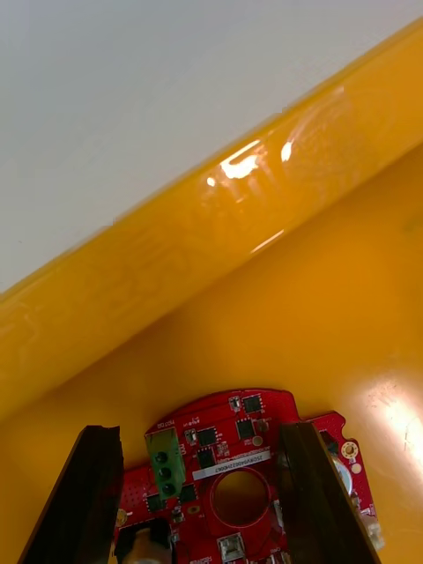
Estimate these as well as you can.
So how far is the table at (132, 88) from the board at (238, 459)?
Approximately 130 millimetres
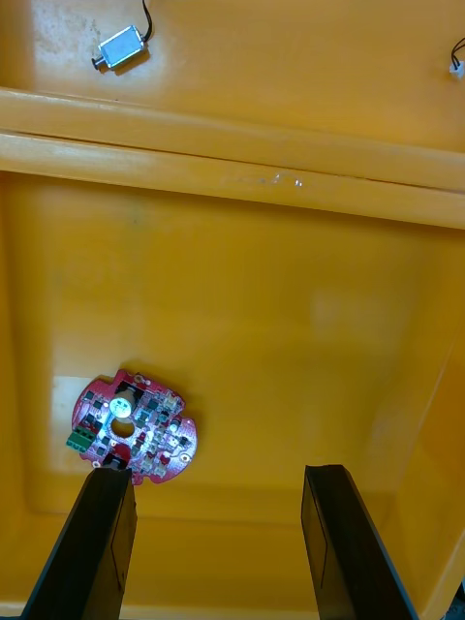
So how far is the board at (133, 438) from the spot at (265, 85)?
Approximately 240 millimetres
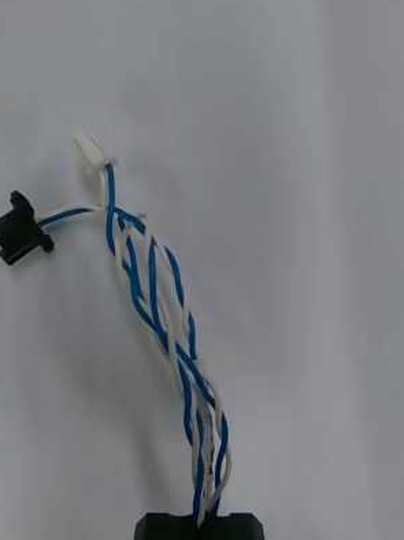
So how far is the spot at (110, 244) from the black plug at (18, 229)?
Approximately 19 millimetres
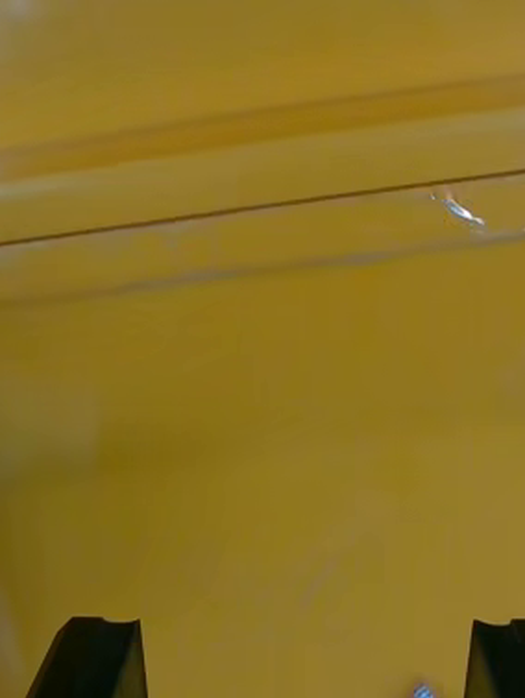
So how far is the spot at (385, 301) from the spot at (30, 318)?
Approximately 123 millimetres
